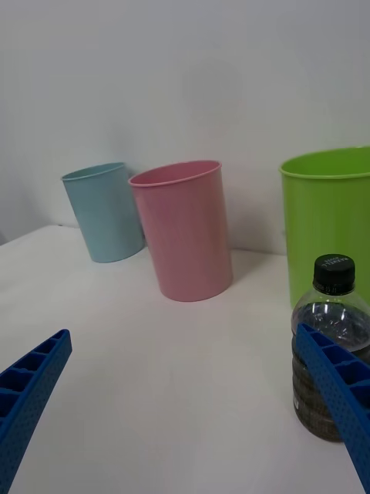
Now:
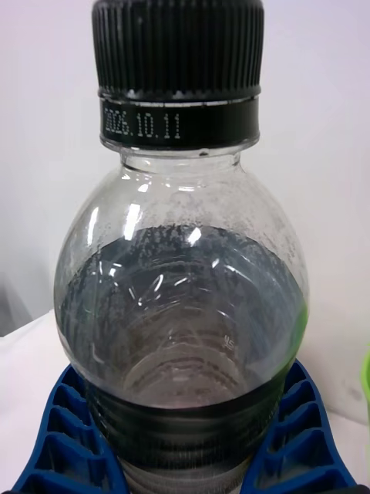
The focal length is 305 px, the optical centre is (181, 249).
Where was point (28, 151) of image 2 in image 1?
[14, 67]
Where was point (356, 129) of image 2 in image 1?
[286, 20]
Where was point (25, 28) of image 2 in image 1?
out of view
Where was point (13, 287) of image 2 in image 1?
out of view
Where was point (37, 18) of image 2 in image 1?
out of view
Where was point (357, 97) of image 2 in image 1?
out of view
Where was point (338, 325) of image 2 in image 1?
[276, 180]
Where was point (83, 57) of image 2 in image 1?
out of view
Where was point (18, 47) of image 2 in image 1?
out of view
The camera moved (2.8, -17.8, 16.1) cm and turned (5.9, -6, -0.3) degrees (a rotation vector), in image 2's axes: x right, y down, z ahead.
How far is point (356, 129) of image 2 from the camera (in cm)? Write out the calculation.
Match in image 1: (286, 20)
Lens distortion: too large to triangulate
Depth by eye ~ 31.9 cm
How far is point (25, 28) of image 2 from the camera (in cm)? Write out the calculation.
Match in image 1: out of view, so can't triangulate
Depth by eye ~ 61.9 cm
